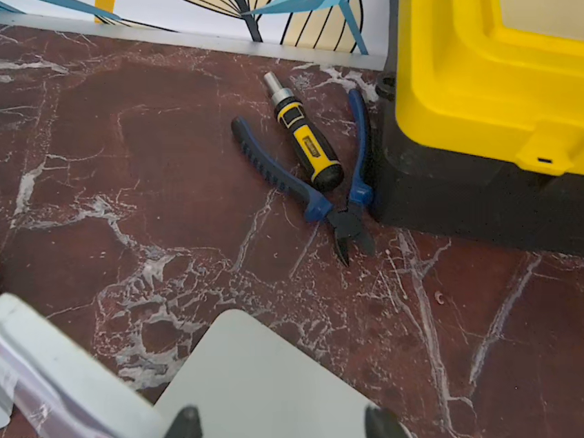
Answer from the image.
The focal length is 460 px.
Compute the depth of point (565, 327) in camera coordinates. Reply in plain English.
Measured from the camera, point (565, 327) is 35.5 cm away.
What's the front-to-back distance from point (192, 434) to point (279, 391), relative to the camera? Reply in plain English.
Relative to the camera, point (279, 391) is deeper than point (192, 434) by 22.4 cm.
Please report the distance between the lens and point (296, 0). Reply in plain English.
Point (296, 0) sits 42.8 cm from the camera.
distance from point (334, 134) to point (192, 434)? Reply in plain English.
The distance separating point (334, 134) and point (192, 434) is roughly 33.9 cm.
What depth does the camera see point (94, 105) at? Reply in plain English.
The depth at point (94, 105) is 39.9 cm.
